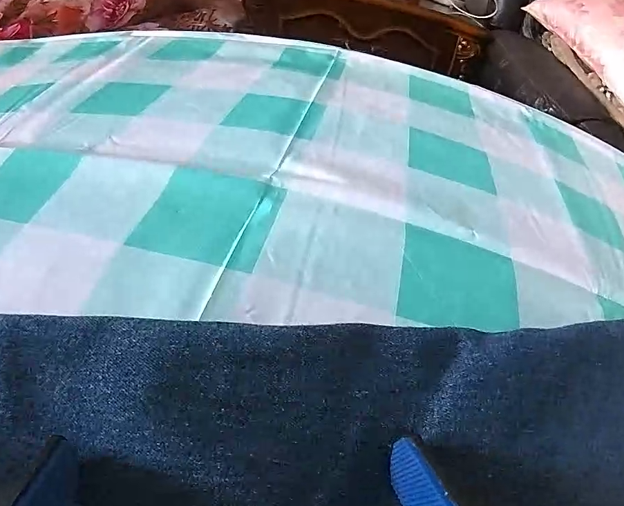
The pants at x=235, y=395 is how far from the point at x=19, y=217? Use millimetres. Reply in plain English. Somewhere around 149 millimetres.
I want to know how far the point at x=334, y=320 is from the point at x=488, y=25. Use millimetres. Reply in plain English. Roughly 1079 millimetres in a straight line.
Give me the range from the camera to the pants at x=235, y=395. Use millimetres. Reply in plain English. I'd say 113 millimetres.
